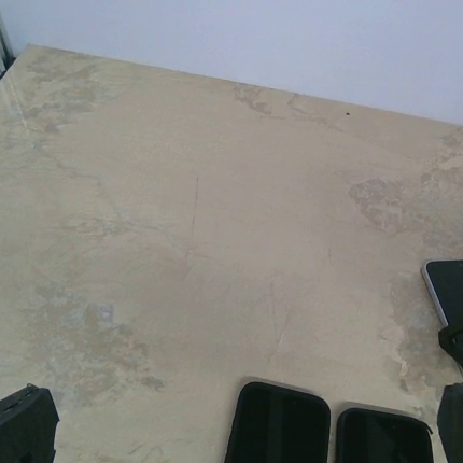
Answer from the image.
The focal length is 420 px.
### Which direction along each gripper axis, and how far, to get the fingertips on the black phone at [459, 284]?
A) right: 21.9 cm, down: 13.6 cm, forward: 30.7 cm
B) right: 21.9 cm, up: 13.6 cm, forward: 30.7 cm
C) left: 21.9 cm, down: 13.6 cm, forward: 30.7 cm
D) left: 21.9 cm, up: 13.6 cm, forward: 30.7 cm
A

